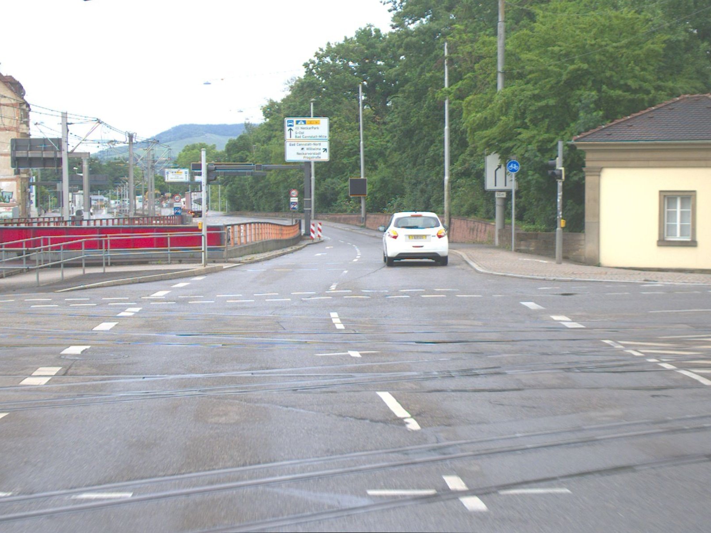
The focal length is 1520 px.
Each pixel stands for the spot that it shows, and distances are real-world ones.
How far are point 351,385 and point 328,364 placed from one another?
1761 mm

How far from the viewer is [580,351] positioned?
18.6 metres

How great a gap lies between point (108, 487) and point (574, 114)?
47.7m

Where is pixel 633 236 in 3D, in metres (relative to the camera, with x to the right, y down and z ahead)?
(9.03, -0.97, 49.57)

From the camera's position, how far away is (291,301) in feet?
86.5

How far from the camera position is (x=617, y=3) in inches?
2598

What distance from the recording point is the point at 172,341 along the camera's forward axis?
19.8 metres

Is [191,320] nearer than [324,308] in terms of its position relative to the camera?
Yes

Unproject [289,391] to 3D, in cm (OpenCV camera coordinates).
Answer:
(-64, 119, 1457)

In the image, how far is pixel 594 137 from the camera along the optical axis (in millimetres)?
49416

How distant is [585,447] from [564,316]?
41.7ft

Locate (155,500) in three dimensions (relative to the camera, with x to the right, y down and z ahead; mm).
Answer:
(-1134, 1315, 8610)

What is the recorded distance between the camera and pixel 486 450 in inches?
423

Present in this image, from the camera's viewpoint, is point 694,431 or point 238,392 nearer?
point 694,431

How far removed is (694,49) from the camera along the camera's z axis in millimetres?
59709

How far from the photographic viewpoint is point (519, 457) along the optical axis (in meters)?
10.5

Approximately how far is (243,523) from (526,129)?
48.9m

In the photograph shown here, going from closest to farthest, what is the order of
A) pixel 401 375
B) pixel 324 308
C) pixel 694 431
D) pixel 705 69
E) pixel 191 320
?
pixel 694 431, pixel 401 375, pixel 191 320, pixel 324 308, pixel 705 69

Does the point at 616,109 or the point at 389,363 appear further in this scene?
the point at 616,109

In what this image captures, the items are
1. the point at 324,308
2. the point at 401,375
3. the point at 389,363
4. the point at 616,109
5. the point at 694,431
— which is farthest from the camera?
the point at 616,109

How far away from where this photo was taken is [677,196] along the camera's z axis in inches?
1927

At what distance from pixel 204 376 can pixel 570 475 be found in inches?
265

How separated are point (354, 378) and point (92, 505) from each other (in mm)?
7343
